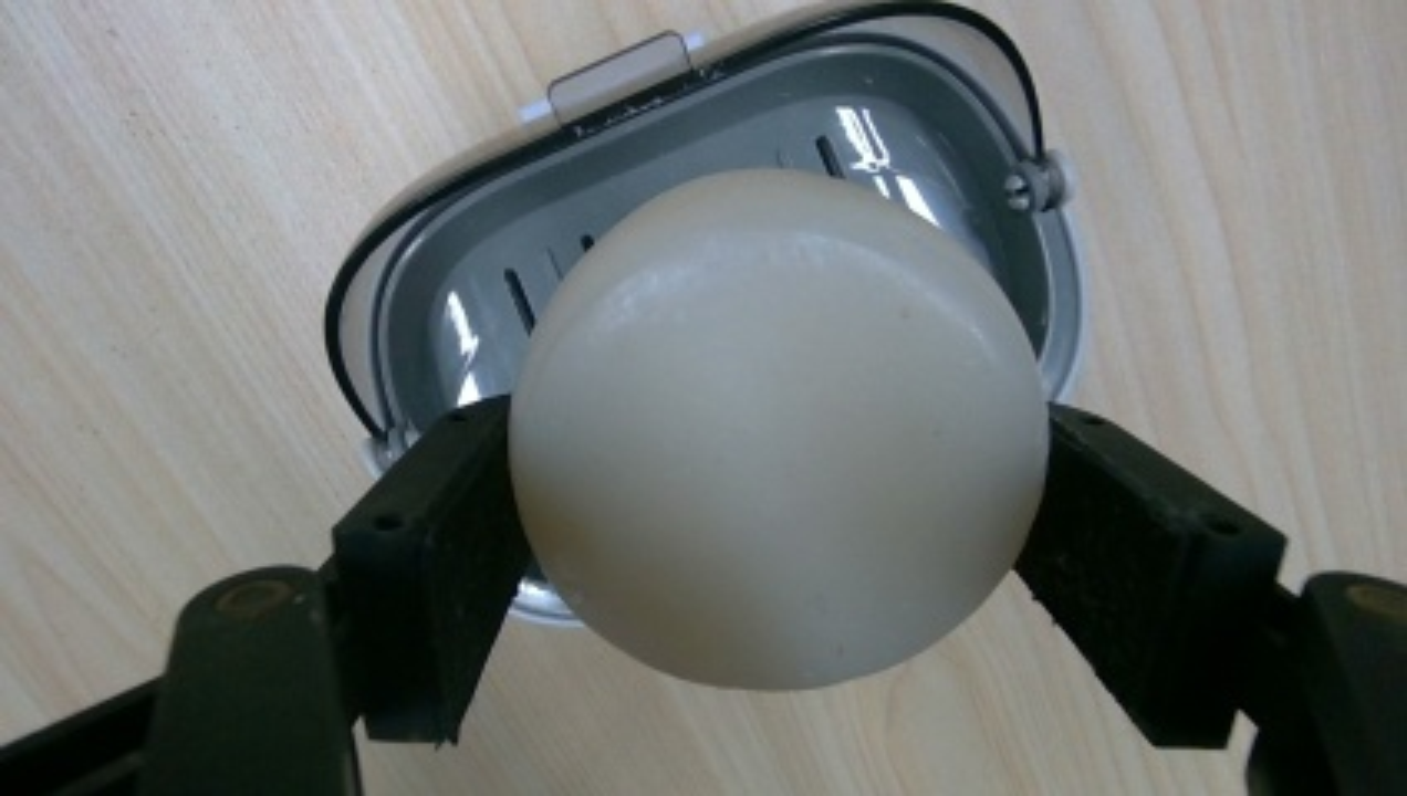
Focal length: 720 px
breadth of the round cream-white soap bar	0.061m
